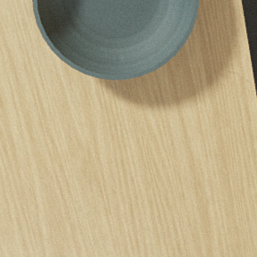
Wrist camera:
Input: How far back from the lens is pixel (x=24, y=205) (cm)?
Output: In this image, the depth of pixel (x=24, y=205) is roughly 46.8 centimetres.
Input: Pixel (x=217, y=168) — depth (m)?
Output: Pixel (x=217, y=168) lies at roughly 0.462 metres from the camera.
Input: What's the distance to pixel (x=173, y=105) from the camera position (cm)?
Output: From where the picture was taken, pixel (x=173, y=105) is about 44.5 centimetres away.
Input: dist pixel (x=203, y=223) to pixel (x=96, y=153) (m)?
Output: The real-world distance between pixel (x=203, y=223) and pixel (x=96, y=153) is approximately 0.097 metres.
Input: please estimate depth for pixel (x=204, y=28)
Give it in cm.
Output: Pixel (x=204, y=28) is at a depth of 42.7 centimetres.
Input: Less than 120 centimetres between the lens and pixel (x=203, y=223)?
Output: Yes
